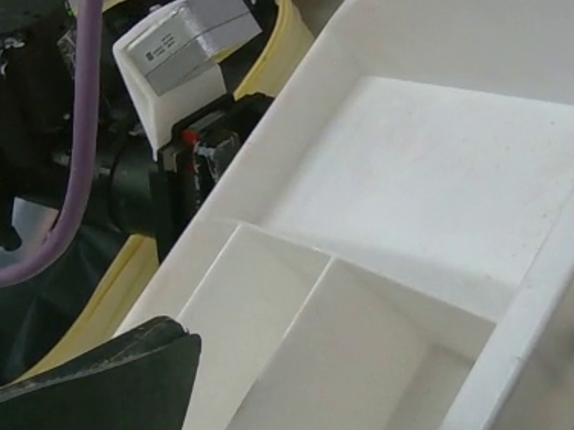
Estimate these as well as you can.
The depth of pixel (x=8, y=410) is 9.4 cm.
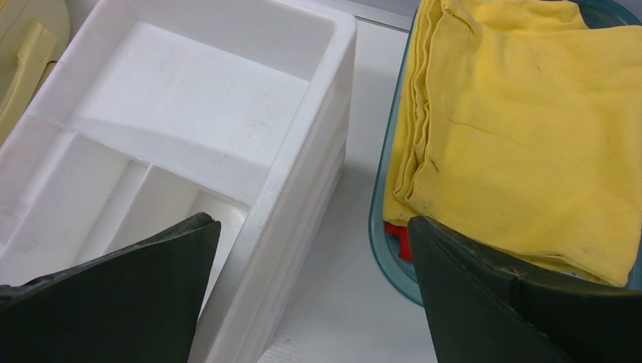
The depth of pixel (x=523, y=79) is 34.6 cm.
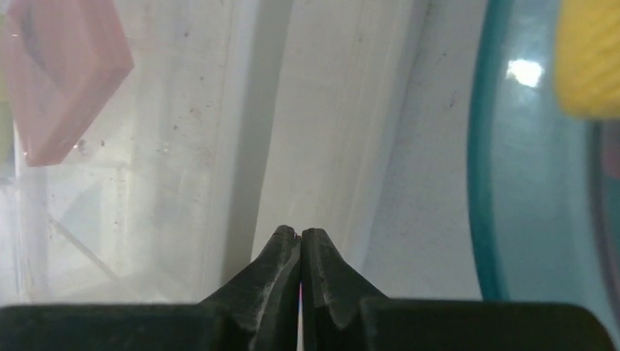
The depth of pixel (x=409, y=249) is 15.4 cm.
